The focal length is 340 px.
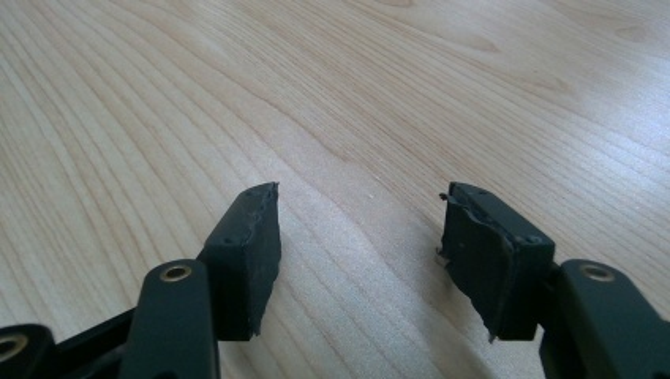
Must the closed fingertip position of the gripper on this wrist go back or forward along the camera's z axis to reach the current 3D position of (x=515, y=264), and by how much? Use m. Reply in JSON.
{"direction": "back", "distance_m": 0.047}

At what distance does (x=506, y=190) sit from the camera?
12.0 cm

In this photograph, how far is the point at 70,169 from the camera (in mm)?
124

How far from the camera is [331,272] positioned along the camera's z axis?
0.344ft

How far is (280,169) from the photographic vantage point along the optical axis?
12.4cm

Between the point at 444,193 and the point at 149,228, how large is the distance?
0.328 feet

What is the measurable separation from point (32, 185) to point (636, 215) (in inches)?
8.21

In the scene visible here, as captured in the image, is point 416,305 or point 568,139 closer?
point 416,305

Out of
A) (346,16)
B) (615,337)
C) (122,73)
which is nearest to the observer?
(615,337)

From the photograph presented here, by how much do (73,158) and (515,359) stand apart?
0.16 metres

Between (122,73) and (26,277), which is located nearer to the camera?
(26,277)

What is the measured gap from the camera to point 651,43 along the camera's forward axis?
0.527ft

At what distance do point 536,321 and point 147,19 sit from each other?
0.20 metres

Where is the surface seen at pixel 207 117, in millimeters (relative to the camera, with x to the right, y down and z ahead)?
(-50, -29, 137)

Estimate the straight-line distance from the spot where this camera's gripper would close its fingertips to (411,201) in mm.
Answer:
19

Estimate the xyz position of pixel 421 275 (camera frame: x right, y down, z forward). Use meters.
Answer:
(0.027, 0.026, 0.104)

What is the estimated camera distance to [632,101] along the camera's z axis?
0.14 m

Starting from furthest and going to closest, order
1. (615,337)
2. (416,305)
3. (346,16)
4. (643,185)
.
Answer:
(346,16), (643,185), (416,305), (615,337)

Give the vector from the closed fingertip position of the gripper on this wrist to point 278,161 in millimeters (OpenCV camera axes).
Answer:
(-29, -19, 14)

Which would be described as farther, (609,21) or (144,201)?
(609,21)

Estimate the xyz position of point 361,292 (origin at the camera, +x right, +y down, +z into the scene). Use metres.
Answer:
(0.008, 0.030, 0.102)

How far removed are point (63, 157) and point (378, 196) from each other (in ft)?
0.39

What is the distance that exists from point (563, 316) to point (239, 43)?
6.30 inches

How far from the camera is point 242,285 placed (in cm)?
6.5

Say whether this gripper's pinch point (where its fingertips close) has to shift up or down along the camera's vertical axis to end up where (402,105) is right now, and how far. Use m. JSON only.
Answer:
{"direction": "up", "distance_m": 0.043}

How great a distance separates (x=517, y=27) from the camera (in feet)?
0.55

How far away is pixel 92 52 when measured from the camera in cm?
15.7
